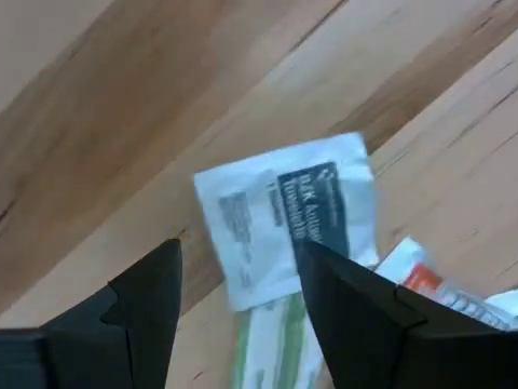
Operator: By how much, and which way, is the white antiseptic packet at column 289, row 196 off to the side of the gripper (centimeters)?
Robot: Right 1.5 cm
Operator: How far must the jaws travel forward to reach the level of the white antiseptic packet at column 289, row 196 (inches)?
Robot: 0.5 in
